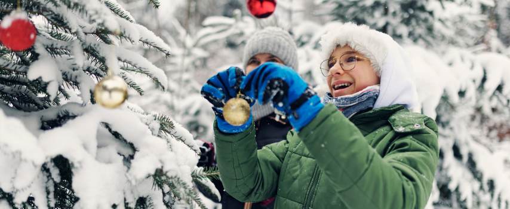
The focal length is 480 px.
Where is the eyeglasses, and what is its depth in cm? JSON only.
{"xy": [343, 62], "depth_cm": 136.5}
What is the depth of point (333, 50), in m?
1.430
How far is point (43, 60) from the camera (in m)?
0.939
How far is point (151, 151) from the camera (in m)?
0.924
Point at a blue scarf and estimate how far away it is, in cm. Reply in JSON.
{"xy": [355, 101], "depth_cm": 127.8}
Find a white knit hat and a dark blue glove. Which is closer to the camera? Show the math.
White knit hat: at (379, 60), depth ~ 134.0 cm
Dark blue glove: at (283, 92), depth ~ 96.9 cm
Compare the depths: 96.9 < 134.0
Answer: dark blue glove
